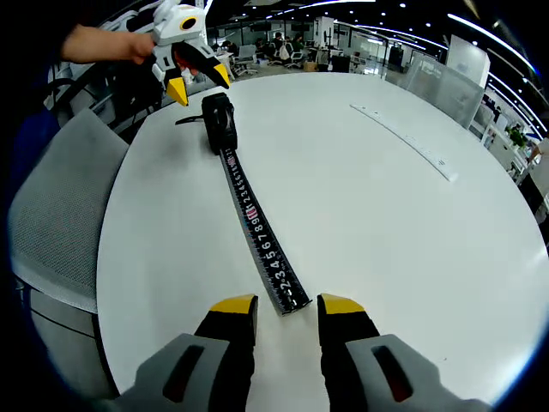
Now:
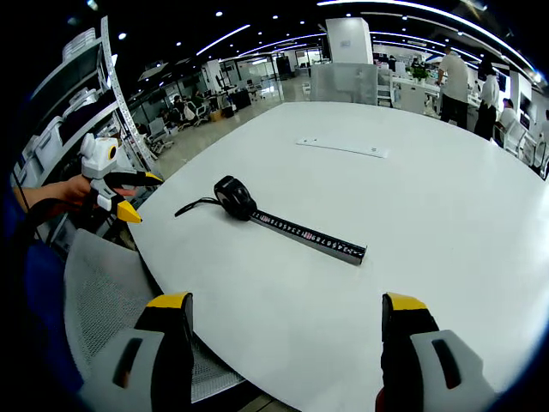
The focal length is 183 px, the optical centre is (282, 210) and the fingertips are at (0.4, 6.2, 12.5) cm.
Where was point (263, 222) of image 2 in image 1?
[226, 164]
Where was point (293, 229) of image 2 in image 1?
[244, 192]
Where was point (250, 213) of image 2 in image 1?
[224, 147]
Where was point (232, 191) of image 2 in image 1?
[219, 108]
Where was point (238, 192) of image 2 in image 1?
[224, 113]
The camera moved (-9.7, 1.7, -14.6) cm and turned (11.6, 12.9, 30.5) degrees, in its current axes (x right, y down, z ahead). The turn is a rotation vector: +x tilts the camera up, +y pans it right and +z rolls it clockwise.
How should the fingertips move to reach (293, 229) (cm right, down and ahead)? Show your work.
In image 1: (244, 192)
Lens distortion: small
With the camera's turn undone = (244, 192) rotated by (-11.6, -12.9, -30.5) degrees = (205, 263)
Disparity in x = 205 - 293 = -88 px
Pixels from centre = 205 - 282 = -77 px
Depth = (focal length * move right - pixels from centre * move ahead) / disparity = (183 * (-9.7) - (-77) * (-14.6)) / (-88) = (-1775.1 - 1124.2) / (-88) = -2899.3 / (-88) = 32.9 cm
Right of the camera = (x - centre x) * depth / focal length = (293 - 282) * 32.9 / 183 = 2.0 cm
Down from the camera = (y - centre y) * depth / focal length = (229 - 210) * 32.9 / 183 = 3.4 cm
Offset = (right, down, depth) - fingertips = (2.0, 3.4, 32.9) - (0.4, 6.2, 12.5) = (1.6, -2.8, 20.4) cm
Between the fingers? no
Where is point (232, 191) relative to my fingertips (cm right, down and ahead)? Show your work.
In image 1: (219, 108)
Lens distortion: too large to triangulate
Depth by eye ~ 34.8 cm
Right of the camera ~ -9.7 cm
Down from the camera ~ -3.7 cm
Offset = (right, down, depth) - fingertips = (-9.7, -3.7, 34.8) - (0.4, 6.2, 12.5) = (-10.1, -9.9, 22.3) cm
Between the fingers? no
